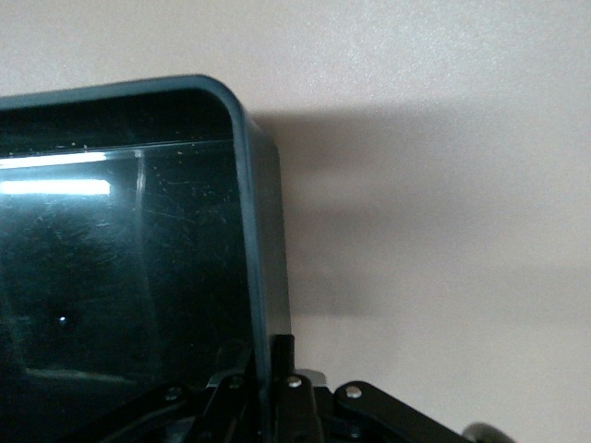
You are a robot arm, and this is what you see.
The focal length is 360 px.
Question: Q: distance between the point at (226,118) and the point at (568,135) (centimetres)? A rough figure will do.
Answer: 15 cm

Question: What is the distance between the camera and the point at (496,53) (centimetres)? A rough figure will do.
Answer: 16 cm

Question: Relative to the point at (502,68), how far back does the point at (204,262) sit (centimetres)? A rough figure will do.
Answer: 3 cm

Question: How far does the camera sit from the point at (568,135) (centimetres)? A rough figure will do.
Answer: 16 cm

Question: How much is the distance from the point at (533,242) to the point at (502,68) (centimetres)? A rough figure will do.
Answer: 9 cm

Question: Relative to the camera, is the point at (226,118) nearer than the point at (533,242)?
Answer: Yes

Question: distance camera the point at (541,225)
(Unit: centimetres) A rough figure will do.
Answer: 18 cm

